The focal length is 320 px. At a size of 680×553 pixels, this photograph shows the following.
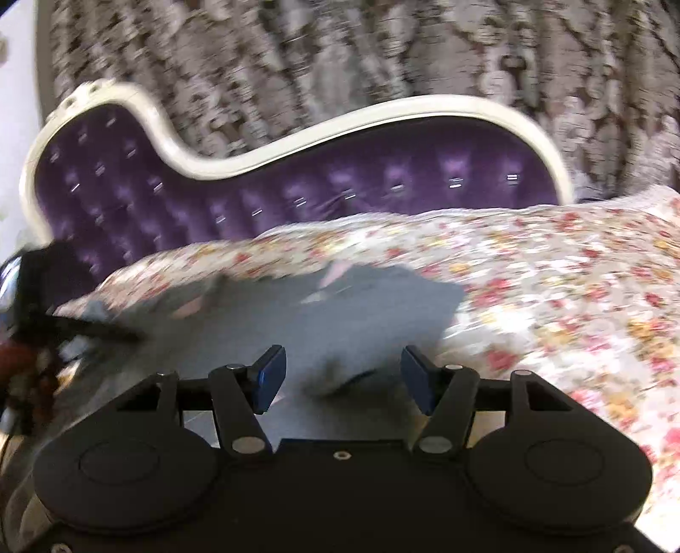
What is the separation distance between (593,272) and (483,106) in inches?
12.90

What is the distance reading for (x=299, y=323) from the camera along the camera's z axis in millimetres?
285

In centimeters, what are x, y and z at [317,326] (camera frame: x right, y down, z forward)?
(-2.3, 4.1, 27.7)

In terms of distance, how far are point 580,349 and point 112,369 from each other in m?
0.44

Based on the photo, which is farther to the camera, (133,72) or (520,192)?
(133,72)

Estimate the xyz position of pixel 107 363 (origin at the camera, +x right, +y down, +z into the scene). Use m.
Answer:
(-0.274, 0.098, 0.284)

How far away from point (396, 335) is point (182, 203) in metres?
0.59

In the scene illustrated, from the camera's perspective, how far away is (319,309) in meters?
0.30

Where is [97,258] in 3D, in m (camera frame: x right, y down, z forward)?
(-0.615, -0.052, 0.616)

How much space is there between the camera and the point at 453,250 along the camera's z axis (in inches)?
14.18

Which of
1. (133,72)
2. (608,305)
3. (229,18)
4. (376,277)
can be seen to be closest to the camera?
(608,305)

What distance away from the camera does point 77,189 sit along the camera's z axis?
557 millimetres

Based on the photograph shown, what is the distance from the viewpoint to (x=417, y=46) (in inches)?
16.74

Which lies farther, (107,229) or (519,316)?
(107,229)

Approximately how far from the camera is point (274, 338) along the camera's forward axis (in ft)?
0.90

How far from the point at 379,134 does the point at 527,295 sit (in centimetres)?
35.7

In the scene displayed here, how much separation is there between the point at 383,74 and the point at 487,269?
378 millimetres

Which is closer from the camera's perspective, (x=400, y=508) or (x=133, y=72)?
(x=400, y=508)

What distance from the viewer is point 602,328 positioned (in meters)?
0.19

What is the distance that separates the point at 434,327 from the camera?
23.5cm

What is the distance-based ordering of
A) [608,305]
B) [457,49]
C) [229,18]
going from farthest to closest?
[229,18] > [457,49] > [608,305]

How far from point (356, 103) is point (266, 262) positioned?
1.029 feet

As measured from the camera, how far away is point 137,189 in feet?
1.99
